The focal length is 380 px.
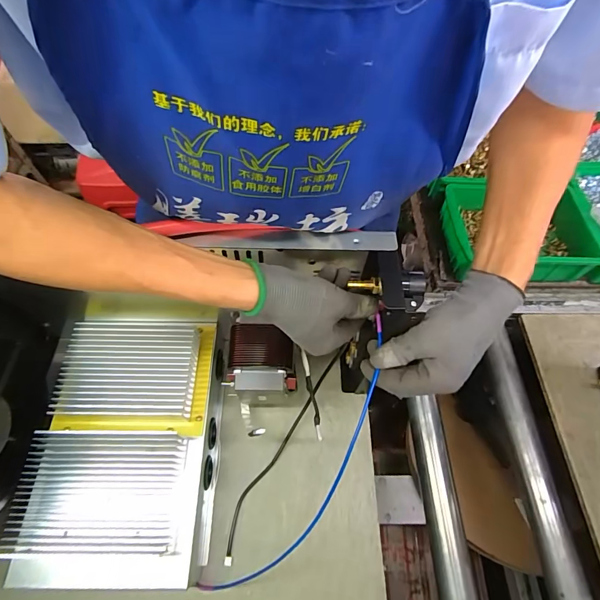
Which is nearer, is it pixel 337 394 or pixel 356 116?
pixel 356 116

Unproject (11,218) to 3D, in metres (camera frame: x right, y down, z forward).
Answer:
(-0.190, -0.053, 0.244)

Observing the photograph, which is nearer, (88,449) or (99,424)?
(88,449)

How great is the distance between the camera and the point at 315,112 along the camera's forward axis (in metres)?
0.21

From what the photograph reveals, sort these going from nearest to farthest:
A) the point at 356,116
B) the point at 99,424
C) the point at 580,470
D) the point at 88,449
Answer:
the point at 356,116, the point at 88,449, the point at 99,424, the point at 580,470

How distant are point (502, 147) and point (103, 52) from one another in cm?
33.7

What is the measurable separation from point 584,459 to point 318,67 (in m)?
0.64

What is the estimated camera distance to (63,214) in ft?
0.89

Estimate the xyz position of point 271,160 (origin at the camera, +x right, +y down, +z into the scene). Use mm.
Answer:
(-18, -89, 239)

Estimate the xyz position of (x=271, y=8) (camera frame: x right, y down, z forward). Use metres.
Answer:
(-0.012, -0.125, 0.160)

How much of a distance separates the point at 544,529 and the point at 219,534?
45.2 centimetres

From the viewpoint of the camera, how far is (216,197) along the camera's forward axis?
0.28 metres

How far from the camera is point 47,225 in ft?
0.85

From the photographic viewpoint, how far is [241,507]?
50.5 centimetres

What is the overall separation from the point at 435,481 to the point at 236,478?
28.8cm

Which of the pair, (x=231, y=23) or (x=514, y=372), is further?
(x=514, y=372)

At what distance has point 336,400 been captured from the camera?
578 millimetres

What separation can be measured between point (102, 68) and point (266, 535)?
1.720ft

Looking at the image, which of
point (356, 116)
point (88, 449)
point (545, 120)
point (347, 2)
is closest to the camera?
point (347, 2)

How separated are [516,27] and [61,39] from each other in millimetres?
234

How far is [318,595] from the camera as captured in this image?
46.5 centimetres

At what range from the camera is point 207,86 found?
0.20m

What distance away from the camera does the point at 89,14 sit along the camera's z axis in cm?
17.3
